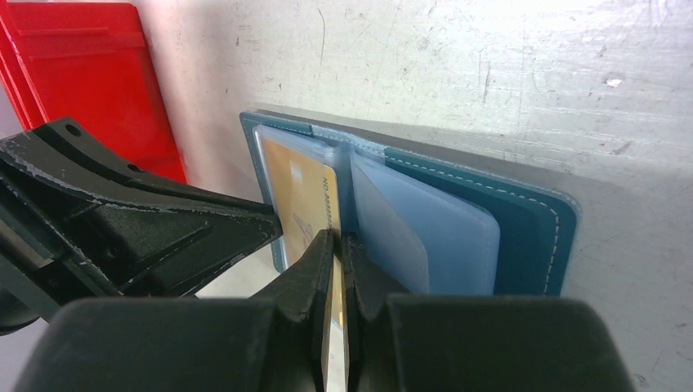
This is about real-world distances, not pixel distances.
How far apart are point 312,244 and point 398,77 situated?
64mm

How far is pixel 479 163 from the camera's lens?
0.354ft

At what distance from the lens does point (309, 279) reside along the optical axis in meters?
0.09

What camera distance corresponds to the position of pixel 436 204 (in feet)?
0.34

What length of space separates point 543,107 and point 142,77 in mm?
280

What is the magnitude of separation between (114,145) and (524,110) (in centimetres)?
27.5

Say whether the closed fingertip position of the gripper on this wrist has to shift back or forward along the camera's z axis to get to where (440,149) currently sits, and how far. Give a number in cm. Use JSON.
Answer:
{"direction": "back", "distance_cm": 3.3}

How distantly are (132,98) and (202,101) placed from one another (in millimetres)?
75

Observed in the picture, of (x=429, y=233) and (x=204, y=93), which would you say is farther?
(x=204, y=93)

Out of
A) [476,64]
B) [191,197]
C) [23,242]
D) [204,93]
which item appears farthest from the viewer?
[204,93]

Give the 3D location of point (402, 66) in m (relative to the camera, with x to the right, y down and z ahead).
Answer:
(0.019, -0.042, 0.116)

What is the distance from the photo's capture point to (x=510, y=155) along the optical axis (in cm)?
10.0

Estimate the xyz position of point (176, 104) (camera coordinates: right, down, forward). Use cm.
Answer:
(-12.7, -6.9, 26.8)

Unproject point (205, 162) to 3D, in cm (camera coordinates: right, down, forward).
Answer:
(-10.3, -2.4, 26.5)

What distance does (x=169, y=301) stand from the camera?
33 mm

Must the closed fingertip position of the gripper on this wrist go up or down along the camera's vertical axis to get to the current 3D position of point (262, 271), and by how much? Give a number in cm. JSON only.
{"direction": "down", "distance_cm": 3.7}

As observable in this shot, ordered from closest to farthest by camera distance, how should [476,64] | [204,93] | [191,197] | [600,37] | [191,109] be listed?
[600,37]
[476,64]
[191,197]
[204,93]
[191,109]

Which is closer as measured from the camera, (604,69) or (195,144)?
(604,69)

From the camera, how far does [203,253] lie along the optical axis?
0.600ft

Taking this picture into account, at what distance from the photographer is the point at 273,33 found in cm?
15.8

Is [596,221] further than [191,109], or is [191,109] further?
[191,109]

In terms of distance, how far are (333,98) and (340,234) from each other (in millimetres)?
55

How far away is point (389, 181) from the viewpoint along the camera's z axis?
0.12 meters

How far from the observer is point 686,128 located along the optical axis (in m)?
0.07

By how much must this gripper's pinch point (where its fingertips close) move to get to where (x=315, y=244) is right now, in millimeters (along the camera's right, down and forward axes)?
(-7, -1, -25)

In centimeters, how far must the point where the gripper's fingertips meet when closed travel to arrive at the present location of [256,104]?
8.8

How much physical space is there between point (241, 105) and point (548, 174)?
160mm
